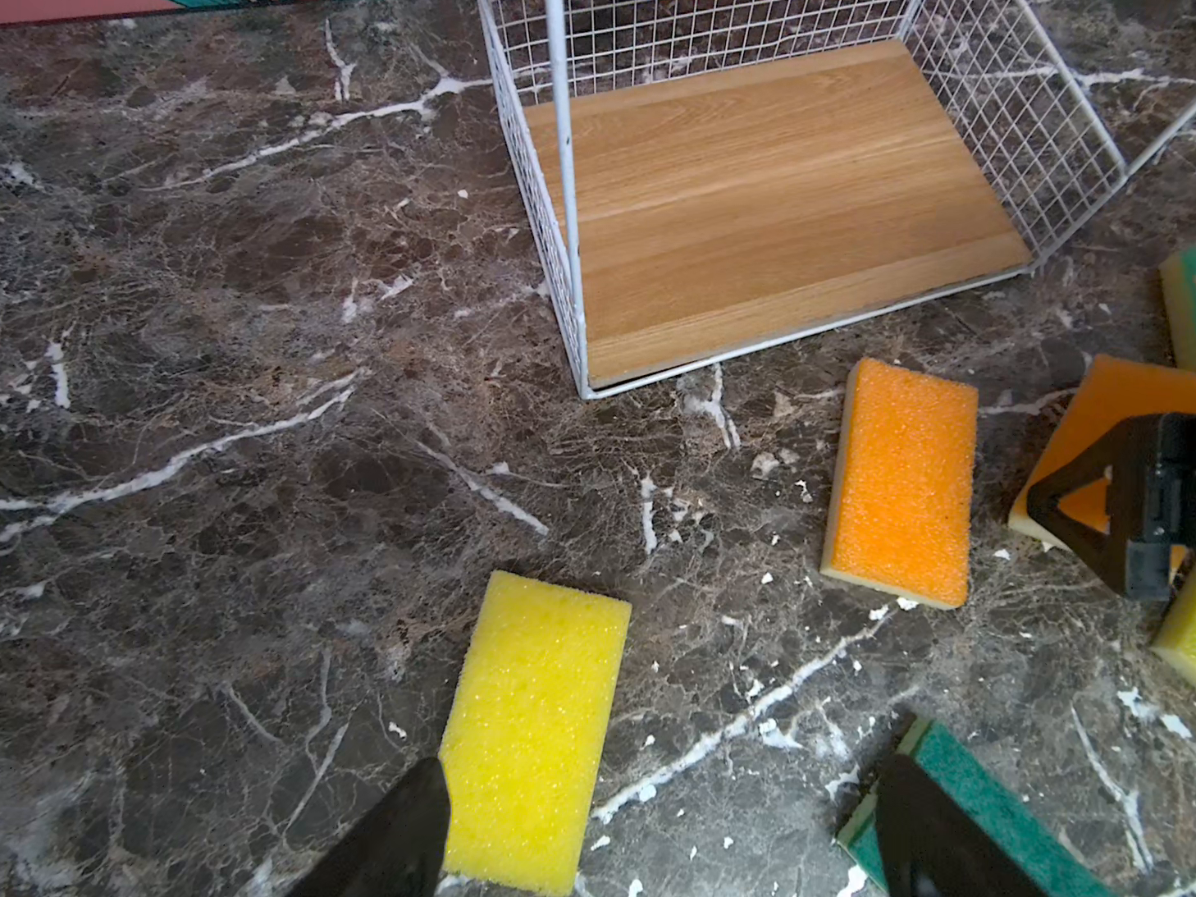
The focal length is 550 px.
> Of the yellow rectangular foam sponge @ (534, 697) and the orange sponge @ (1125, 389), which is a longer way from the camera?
the orange sponge
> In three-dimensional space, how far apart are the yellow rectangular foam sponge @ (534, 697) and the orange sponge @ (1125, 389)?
0.328 m
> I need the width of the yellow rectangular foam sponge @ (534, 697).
0.067 m
